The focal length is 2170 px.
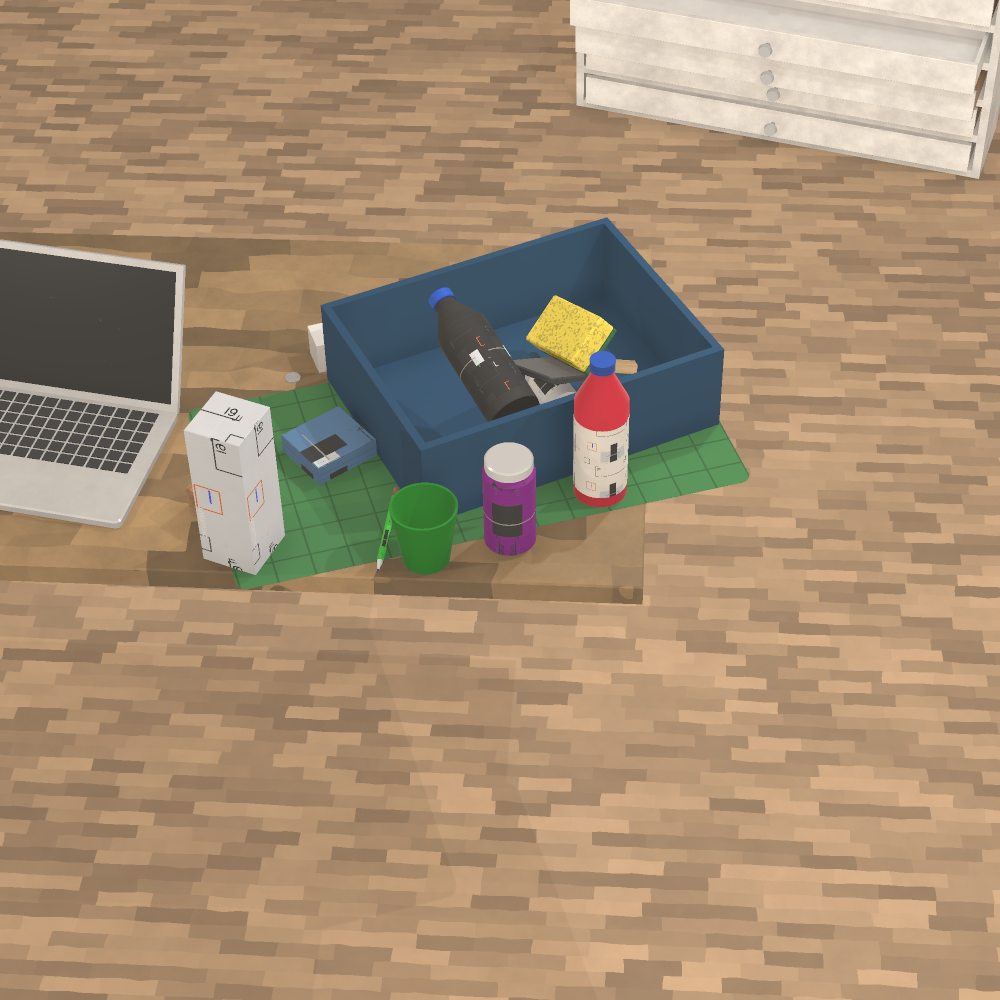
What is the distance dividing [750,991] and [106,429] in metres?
1.18

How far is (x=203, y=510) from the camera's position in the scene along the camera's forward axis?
8.121 ft

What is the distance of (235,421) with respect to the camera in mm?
2405

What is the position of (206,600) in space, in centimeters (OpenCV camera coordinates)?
(-48.2, 16.5, 357.4)

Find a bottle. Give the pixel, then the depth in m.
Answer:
[601, 435], 2.508 m

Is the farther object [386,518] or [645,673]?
[645,673]

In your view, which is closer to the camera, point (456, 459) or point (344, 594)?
point (456, 459)

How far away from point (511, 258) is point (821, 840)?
1.02 meters

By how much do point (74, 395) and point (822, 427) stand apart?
158.0cm

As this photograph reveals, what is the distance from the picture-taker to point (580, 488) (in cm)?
258.1

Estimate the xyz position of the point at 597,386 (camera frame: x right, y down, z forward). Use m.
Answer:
(0.111, -0.129, 2.480)

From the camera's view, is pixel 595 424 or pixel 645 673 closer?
pixel 595 424

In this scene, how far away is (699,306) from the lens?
411.2 cm

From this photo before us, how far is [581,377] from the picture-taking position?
2.64 m

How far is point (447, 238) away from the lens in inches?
168.53

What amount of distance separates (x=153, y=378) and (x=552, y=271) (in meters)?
0.53

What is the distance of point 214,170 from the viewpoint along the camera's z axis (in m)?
4.46

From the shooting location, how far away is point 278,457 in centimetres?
266.1
